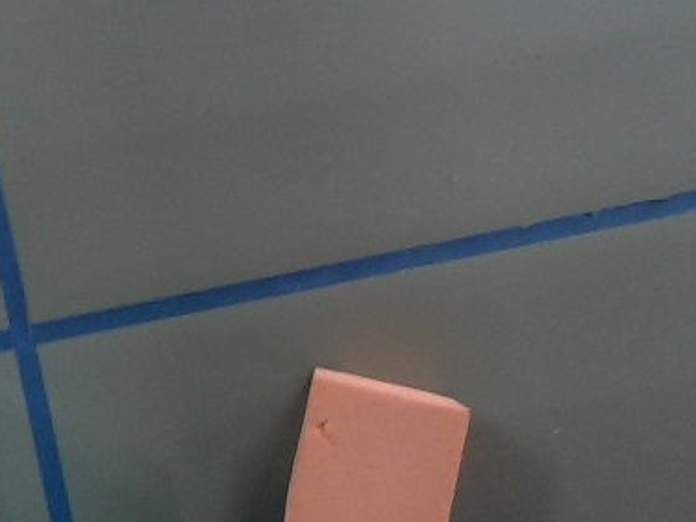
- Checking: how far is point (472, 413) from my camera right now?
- The camera is 0.396 metres from point (472, 413).
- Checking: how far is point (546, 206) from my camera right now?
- The camera is 0.402 metres from point (546, 206).
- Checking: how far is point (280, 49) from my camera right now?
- The camera is 0.398 metres from point (280, 49).
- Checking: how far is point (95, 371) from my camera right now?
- The camera is 0.387 metres from point (95, 371).
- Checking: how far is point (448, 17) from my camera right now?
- The camera is 0.404 metres from point (448, 17).
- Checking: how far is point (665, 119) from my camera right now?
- The camera is 0.407 metres from point (665, 119).
